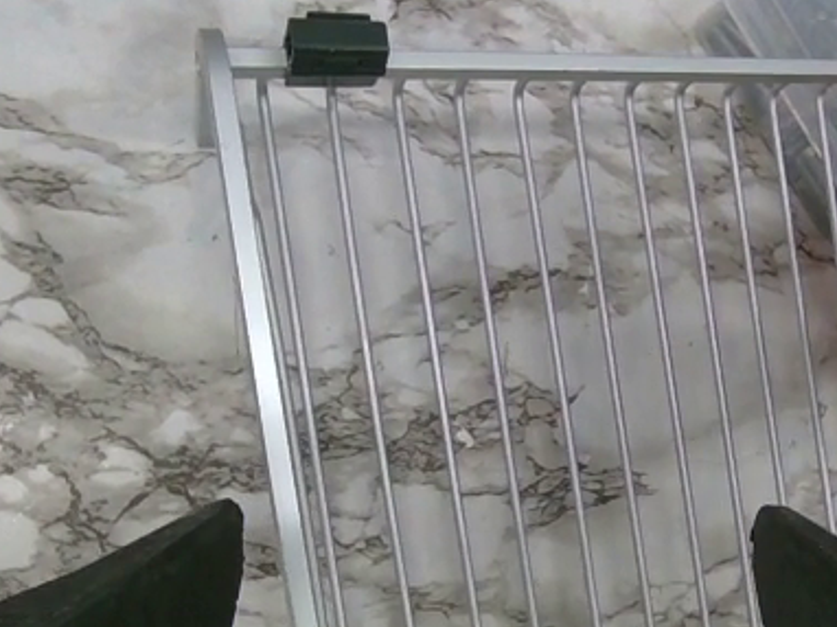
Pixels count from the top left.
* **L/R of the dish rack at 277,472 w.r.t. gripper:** Left.
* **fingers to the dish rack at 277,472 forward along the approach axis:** 6.1 centimeters.
